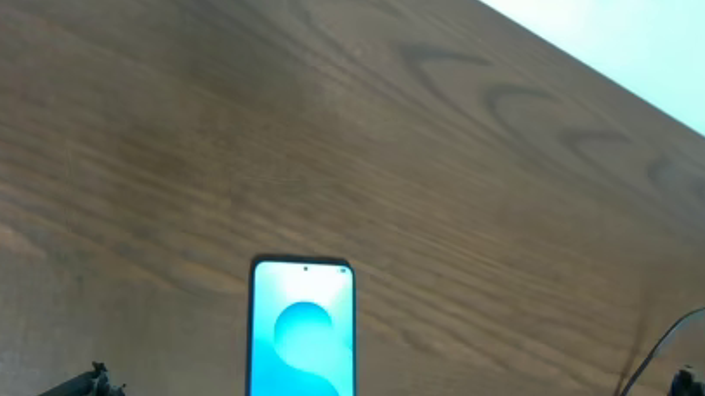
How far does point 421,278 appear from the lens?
446 mm

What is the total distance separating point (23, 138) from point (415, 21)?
0.326 metres

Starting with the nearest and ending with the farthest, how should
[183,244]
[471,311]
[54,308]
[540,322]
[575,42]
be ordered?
1. [54,308]
2. [183,244]
3. [471,311]
4. [540,322]
5. [575,42]

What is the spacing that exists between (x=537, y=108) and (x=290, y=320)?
33.6 cm

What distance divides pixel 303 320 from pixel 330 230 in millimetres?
71

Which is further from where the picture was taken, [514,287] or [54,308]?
[514,287]

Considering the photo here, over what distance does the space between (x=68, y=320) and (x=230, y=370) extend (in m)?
0.098

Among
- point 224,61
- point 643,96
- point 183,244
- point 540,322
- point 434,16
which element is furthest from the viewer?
point 643,96

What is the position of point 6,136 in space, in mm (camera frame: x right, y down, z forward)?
(-201, -36, 347)

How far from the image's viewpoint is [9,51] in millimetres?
359

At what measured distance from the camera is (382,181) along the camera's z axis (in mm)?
454

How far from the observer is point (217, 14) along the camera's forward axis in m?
0.428

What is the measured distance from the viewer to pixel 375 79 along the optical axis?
1.569 feet

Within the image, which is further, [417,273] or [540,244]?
[540,244]

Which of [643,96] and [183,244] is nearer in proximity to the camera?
[183,244]

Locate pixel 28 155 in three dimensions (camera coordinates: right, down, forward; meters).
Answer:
(-0.189, -0.025, 0.349)

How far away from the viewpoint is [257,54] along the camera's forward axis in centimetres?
43.4

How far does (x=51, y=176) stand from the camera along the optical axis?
0.351 m

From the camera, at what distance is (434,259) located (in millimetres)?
457

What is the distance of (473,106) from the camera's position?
520 millimetres

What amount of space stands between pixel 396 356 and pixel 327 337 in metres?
0.061

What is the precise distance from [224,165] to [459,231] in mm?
201

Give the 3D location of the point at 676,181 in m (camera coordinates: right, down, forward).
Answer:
(0.386, -0.020, 0.639)
